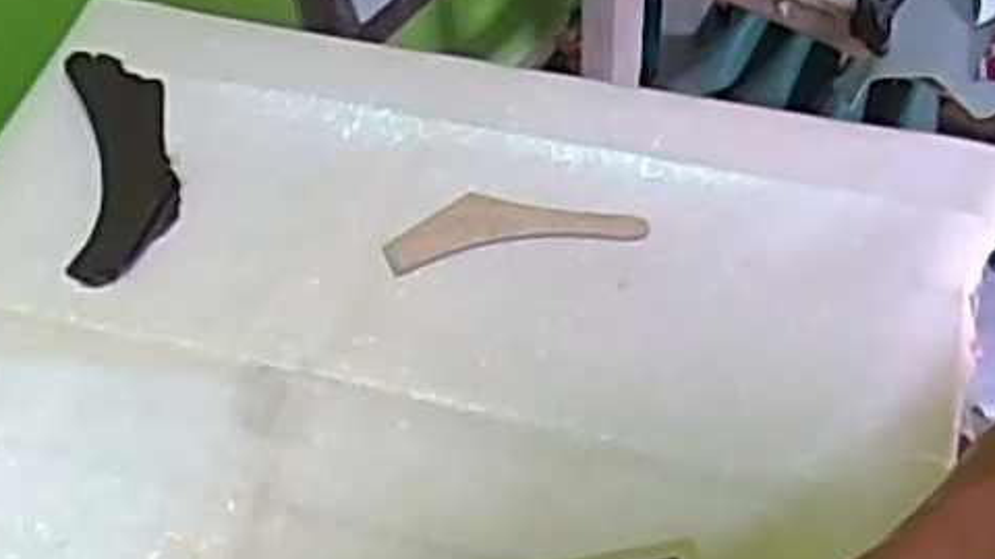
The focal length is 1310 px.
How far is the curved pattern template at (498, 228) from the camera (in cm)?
77.8
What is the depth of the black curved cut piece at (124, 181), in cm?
80.9
